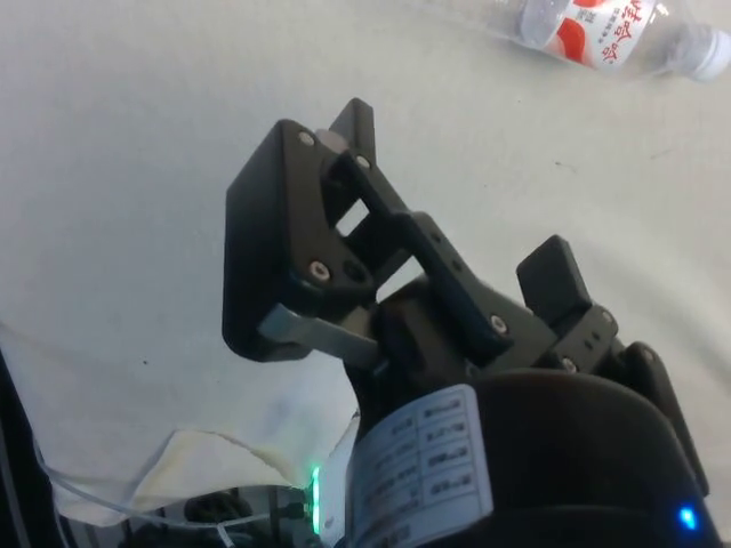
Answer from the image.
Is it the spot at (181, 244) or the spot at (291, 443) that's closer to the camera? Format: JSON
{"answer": "spot at (181, 244)"}
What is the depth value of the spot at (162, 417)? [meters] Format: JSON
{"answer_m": 0.66}
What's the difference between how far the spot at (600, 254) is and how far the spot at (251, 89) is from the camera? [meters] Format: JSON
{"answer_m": 0.09}
